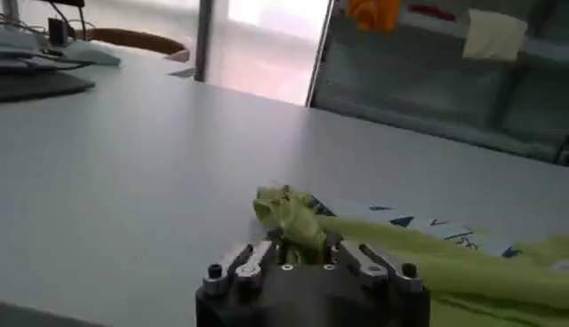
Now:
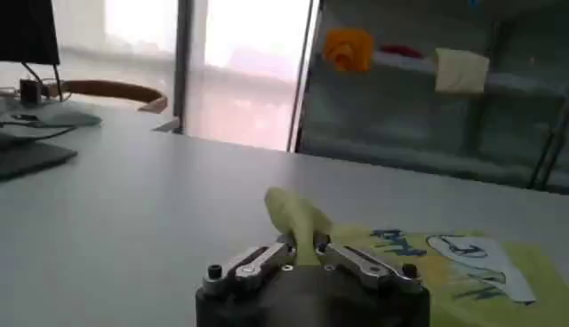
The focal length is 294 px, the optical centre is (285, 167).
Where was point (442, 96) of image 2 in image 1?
[470, 63]
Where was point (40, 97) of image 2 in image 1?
[66, 37]
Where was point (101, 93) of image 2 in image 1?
[126, 43]
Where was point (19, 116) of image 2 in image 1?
[46, 51]
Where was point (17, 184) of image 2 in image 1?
[40, 103]
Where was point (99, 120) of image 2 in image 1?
[119, 61]
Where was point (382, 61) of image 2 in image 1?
[409, 21]
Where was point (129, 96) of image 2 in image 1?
[152, 47]
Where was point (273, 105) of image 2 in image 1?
[293, 63]
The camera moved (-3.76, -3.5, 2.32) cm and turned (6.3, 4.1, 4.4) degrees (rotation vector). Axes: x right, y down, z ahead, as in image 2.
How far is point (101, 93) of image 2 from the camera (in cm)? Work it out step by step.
Same point in image 1: (126, 43)
Lens distortion: small
Corrected for the turn = (126, 43) rotated by (-6.3, -4.1, -4.4) degrees = (96, 88)
Parallax in x = 96 - 101 = -5 px, too small to triangulate
Estimated depth ~ 161.5 cm
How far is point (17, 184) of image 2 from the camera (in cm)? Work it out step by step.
Same point in image 1: (40, 103)
Lens distortion: small
Corrected for the turn = (40, 103) rotated by (-6.3, -4.1, -4.4) degrees = (3, 154)
Parallax in y = 154 - 184 = -30 px
Pixels from centre = 154 - 167 = -13 px
Depth = (focal length * move down - pixels from centre * move ahead) / parallax = (294 * (-3.5) - (-13) * 2.32) / (-30) = (-1029 - (-30.16)) / (-30) = -998.84 / (-30) = 33.3 cm
